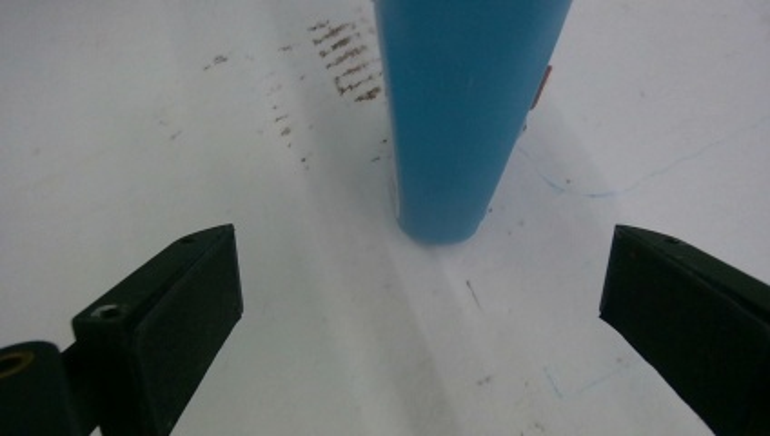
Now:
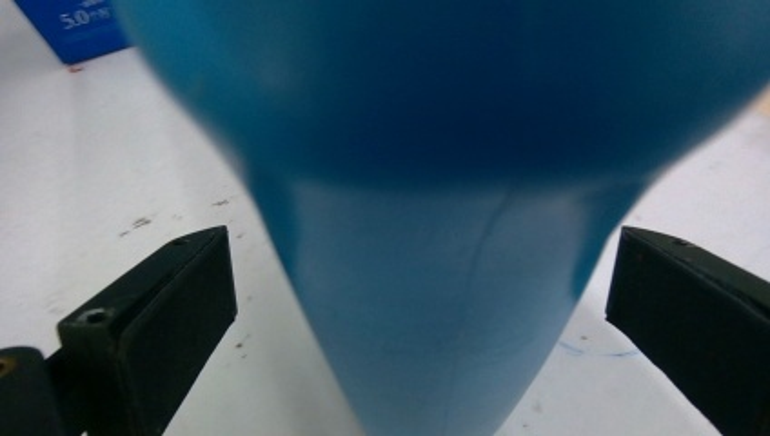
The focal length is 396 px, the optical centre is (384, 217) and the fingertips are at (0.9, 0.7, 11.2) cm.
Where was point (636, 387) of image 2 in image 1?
[598, 219]
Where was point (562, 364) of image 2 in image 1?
[545, 197]
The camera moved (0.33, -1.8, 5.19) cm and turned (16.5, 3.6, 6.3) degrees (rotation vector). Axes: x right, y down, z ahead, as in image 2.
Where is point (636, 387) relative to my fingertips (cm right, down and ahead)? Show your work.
Same point in image 1: (598, 219)
Lens distortion: small
With the camera's turn undone = (598, 219) rotated by (-16.5, -3.6, -6.3) degrees = (579, 311)
Shift in y = 311 - 387 = -76 px
Pixels from centre = 311 - 217 = 94 px
Depth = (focal length * move down - pixels from centre * move ahead) / shift = (396 * (-1.8) - 94 * 5.19) / (-76) = (-712.8 - 487.86) / (-76) = -1200.66 / (-76) = 15.8 cm
Right of the camera ~ 10.2 cm
Down from the camera ~ 6.9 cm
From the fingertips = (right, down, depth) - fingertips = (10.2, 6.9, 15.8) - (0.9, 0.7, 11.2) = (9.3, 6.2, 4.6) cm
If I closed now, would that point be between the fingertips? no
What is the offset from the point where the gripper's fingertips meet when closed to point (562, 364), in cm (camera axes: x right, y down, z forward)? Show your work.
Same point in image 1: (545, 197)
Lens distortion: small
With the camera's turn undone = (545, 197) rotated by (-16.5, -3.6, -6.3) degrees = (523, 295)
Shift in y = 295 - 364 = -69 px
Pixels from centre = 295 - 217 = 78 px
Depth = (focal length * move down - pixels from centre * move ahead) / shift = (396 * (-1.8) - 78 * 5.19) / (-69) = (-712.8 - 404.82) / (-69) = -1117.62 / (-69) = 16.2 cm
Right of the camera = (x - centre x) * depth / focal length = (562 - 384) * 16.2 / 396 = 7.3 cm
Down from the camera = (y - centre y) * depth / focal length = (364 - 217) * 16.2 / 396 = 6.0 cm
From the fingertips = (right, down, depth) - fingertips = (7.3, 6.0, 16.2) - (0.9, 0.7, 11.2) = (6.4, 5.3, 5.0) cm
If I closed now, would that point be between the fingertips? no
